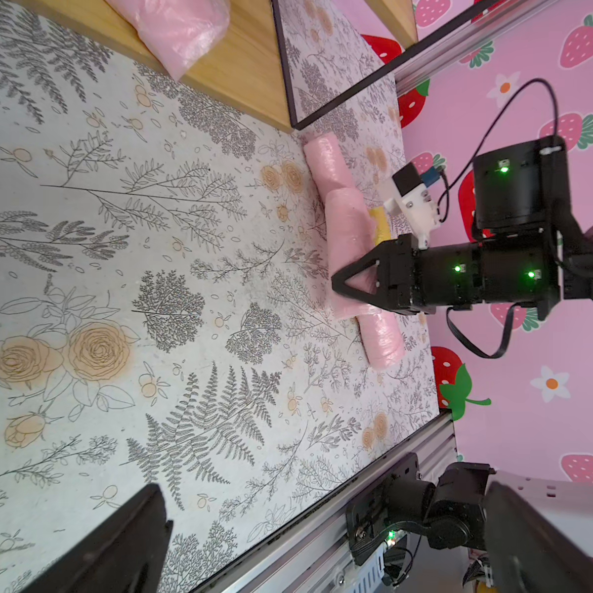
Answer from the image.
Prompt: The pink trash-bag roll near (180, 27) is where the pale pink roll near (331, 176) needs to go. Does it have to move closer to the camera or farther from the camera?
Response: Closer

Prompt: left or right: which way should the pink trash-bag roll near (180, 27) move to be centred horizontally in the shot?
Response: Right

Prompt: With the pink trash-bag roll near (180, 27) as the goal, is the required motion of the pale pink roll near (331, 176) to the left or to the right in the image?
Response: Left

